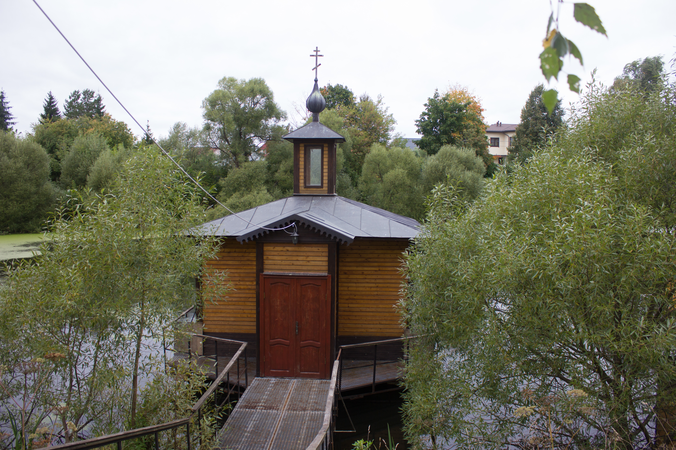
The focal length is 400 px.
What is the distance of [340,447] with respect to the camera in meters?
7.24

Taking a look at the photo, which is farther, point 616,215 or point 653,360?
point 616,215

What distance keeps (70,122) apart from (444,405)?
1768 inches

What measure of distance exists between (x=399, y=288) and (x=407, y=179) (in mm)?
16192

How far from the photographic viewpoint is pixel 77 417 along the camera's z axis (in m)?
4.71

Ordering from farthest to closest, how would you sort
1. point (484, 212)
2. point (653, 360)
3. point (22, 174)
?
1. point (22, 174)
2. point (484, 212)
3. point (653, 360)

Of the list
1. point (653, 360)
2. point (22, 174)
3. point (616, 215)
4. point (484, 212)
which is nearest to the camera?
point (653, 360)

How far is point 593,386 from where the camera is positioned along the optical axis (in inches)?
169

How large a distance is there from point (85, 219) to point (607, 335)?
20.2 ft

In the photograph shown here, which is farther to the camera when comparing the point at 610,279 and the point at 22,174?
the point at 22,174

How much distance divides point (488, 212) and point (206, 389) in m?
6.54

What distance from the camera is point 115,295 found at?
4629 millimetres

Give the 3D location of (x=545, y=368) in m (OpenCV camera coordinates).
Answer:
(2.52, 1.74, 4.84)

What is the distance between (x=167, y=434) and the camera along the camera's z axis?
202 inches

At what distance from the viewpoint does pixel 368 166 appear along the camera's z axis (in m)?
26.0

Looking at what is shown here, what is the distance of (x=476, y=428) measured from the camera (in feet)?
17.4

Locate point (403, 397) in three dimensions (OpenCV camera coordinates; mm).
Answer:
(1042, 2736, 6332)

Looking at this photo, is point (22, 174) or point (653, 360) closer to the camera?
point (653, 360)

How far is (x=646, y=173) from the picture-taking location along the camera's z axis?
15.8 ft

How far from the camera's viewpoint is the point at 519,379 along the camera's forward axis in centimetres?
491

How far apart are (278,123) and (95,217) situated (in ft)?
83.3

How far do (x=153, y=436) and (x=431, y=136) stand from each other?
28.7 m

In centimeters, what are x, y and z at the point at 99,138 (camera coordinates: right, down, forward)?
(-1829, -664, 3055)
